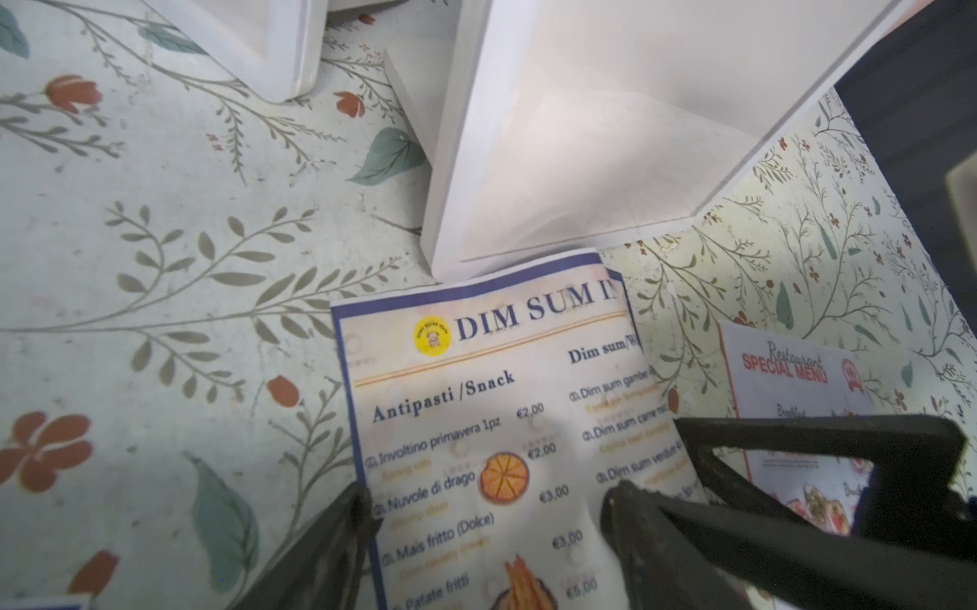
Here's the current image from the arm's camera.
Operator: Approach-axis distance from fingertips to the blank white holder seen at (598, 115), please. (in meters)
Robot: Around 0.045 m forward.
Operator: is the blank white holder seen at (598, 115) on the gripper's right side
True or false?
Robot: True
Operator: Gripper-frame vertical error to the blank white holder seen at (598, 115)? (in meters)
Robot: Go 0.089 m up.
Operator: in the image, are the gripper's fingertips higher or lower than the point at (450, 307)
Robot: The gripper's fingertips are lower in the image.
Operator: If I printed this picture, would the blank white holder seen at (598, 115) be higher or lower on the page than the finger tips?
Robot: The blank white holder seen at (598, 115) is higher in the picture.
